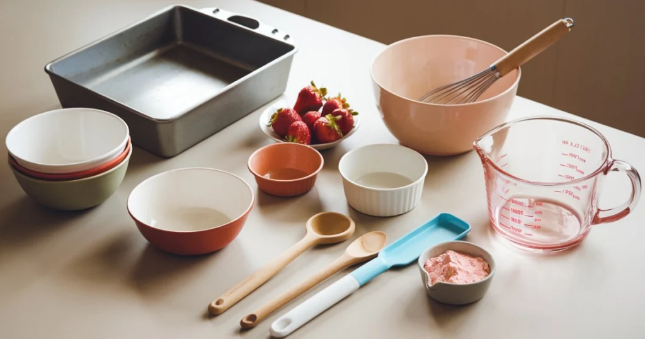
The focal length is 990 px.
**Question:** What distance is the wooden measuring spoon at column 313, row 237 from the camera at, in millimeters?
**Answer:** 1054 millimeters

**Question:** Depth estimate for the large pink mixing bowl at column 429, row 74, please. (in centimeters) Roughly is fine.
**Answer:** 127 centimeters

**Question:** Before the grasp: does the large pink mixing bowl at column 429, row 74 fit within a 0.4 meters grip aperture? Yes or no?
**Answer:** yes

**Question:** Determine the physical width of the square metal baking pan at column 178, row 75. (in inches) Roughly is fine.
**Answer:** 7 inches

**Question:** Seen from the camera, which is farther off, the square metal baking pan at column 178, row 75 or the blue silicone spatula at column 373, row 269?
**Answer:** the square metal baking pan

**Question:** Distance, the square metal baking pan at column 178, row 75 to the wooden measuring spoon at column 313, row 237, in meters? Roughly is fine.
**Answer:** 0.40 meters

